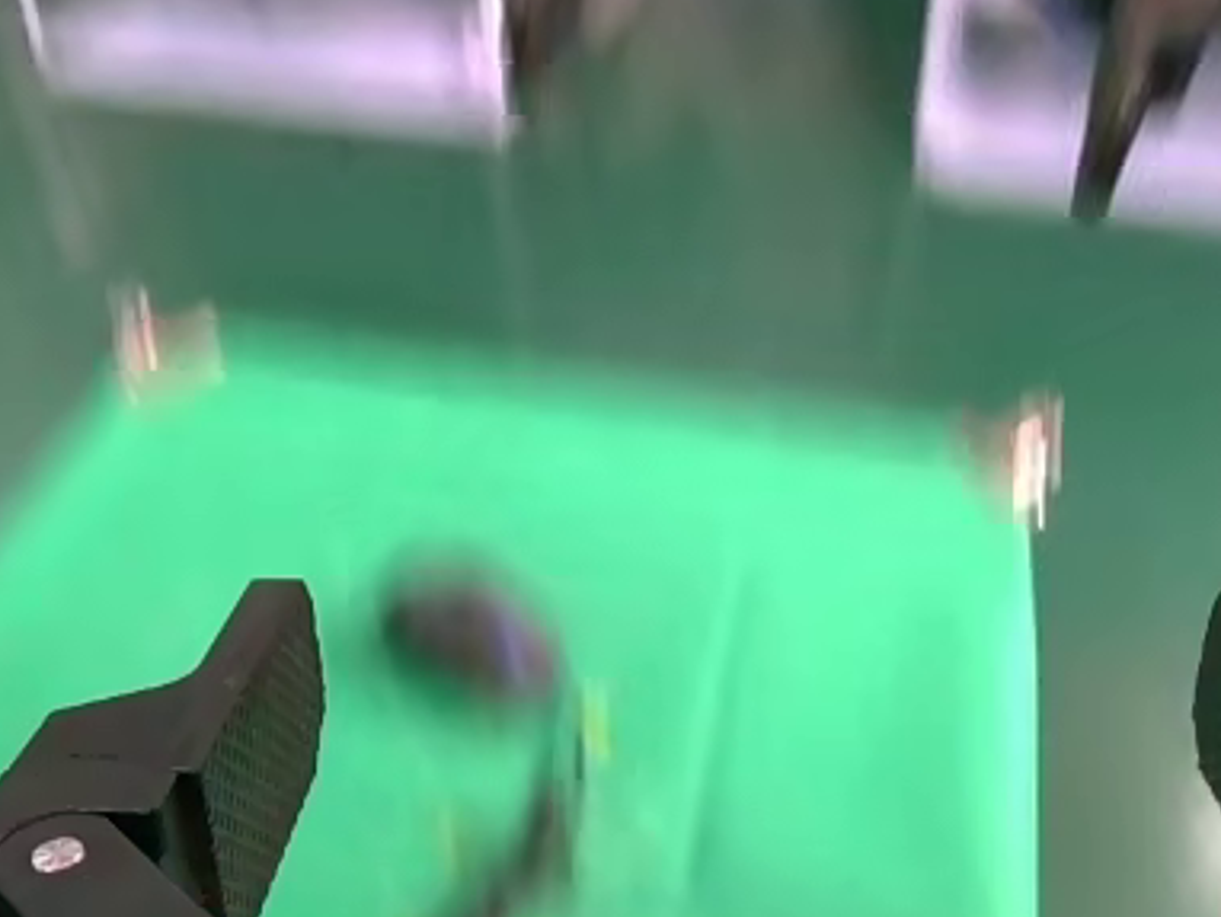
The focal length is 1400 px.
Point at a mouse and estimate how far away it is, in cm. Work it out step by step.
Location: (458, 627)
Opposite edges: (388, 594), (557, 671)
Size in the image = sqrt((557 - 388)**2 + (671 - 594)**2) = 186 px
True size ~ 9.1 cm
Distance = focal length * true size / size in the image = 1400 * 9.1 / 186 = 68.5 cm
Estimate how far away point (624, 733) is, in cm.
61.3
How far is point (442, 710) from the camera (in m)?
0.619
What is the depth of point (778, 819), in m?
0.585
